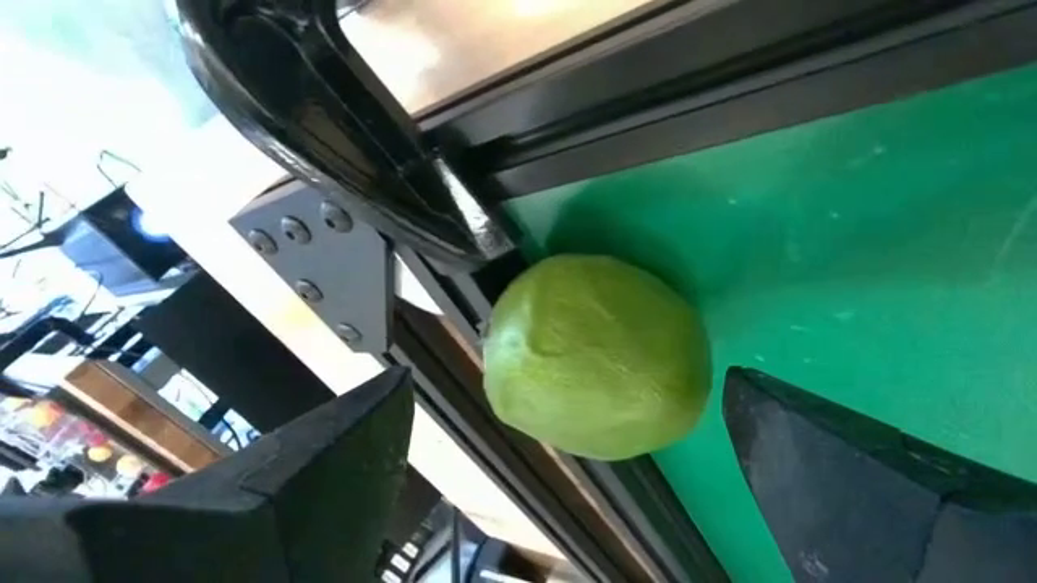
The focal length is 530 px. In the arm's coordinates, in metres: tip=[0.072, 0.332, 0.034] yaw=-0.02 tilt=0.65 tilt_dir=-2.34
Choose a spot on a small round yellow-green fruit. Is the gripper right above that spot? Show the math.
Small round yellow-green fruit: pixel (598, 357)
Spot straight below the gripper: (571, 387)
Gap right in the picture ~ 0.004 m
Gap up in the picture ~ 0.010 m
Picture right, in the arm's axes = (cos(yaw), sin(yaw)) = (cos(-0.02), sin(-0.02)) = (1.000, -0.020)
Picture up, in the arm's axes = (-sin(yaw), cos(yaw)) = (0.020, 1.000)
Move = gap right * picture right + gap up * picture up = 0.004 * (1.000, -0.020) + 0.010 * (0.020, 1.000) = (0.004, 0.010) m
Goal = tip + move = (0.072, 0.332) + (0.004, 0.010) = (0.076, 0.342) m
Distance to move = sqrt(0.004**2 + 0.010**2) = 0.011 m
Lined up (within 0.02 m)? 0.011 < 0.02, so yes
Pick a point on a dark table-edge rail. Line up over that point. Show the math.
Dark table-edge rail: pixel (551, 156)
Spot straight below the gripper: (571, 387)
Gap right in the picture ~ -0.014 m
Gap up in the picture ~ 0.041 m
Picture right, in the arm's axes = (cos(yaw), sin(yaw)) = (cos(-0.02), sin(-0.02)) = (1.000, -0.020)
Picture up, in the arm's axes = (-sin(yaw), cos(yaw)) = (0.020, 1.000)
Move = gap right * picture right + gap up * picture up = -0.014 * (1.000, -0.020) + 0.041 * (0.020, 1.000) = (-0.013, 0.041) m
Goal = tip + move = (0.072, 0.332) + (-0.013, 0.041) = (0.059, 0.373) m
Distance to move = sqrt((-0.013)**2 + 0.041**2) = 0.043 m
Lined up before the move (within 0.02 m)? 0.043 >= 0.02, so no
